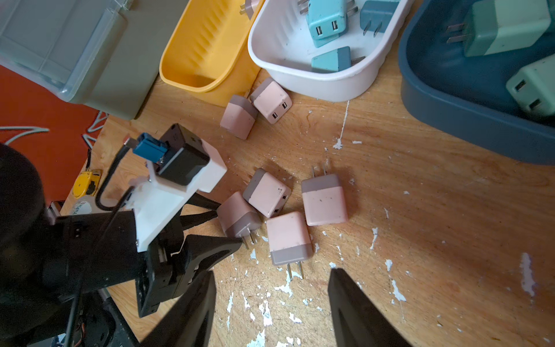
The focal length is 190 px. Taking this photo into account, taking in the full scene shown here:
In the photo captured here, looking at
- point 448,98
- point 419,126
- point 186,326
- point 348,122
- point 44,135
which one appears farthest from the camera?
point 44,135

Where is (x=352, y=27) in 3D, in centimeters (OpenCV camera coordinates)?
(10.8, -17.5, 25.9)

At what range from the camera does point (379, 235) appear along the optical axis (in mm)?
193

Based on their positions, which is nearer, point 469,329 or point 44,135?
point 469,329

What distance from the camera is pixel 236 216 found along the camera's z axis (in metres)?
0.23

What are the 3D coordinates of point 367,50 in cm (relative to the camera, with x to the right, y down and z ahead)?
(12.0, -13.7, 24.2)

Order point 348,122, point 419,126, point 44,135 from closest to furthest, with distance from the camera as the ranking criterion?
point 419,126 < point 348,122 < point 44,135

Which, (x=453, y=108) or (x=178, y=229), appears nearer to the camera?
(x=453, y=108)

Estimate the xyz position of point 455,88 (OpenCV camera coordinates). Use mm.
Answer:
(184, -74, 194)

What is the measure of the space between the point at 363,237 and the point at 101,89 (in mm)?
484

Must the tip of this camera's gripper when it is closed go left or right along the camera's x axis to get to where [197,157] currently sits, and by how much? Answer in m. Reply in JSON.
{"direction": "left", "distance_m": 0.053}

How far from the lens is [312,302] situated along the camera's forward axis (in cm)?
20.3

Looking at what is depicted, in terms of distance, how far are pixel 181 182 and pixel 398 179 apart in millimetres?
203

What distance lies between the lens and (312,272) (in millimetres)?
210

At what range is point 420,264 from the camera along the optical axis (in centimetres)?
17.4

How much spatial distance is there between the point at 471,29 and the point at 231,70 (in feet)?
0.82

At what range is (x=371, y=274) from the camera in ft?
0.61

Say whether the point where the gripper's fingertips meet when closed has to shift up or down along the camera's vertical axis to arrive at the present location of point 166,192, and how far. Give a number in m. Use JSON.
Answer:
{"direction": "up", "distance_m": 0.034}

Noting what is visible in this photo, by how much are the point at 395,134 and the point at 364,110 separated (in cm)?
4.3

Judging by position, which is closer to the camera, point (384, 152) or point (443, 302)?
point (443, 302)

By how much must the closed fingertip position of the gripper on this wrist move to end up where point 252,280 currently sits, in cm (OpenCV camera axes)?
(-2.3, 7.5, 13.9)

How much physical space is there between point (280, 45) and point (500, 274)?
0.33m

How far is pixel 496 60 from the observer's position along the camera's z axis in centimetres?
18.6

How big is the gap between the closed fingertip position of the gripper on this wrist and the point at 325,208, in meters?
0.12

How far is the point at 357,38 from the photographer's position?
0.25 meters

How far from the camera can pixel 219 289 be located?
0.818ft

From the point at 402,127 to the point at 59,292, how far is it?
325 mm
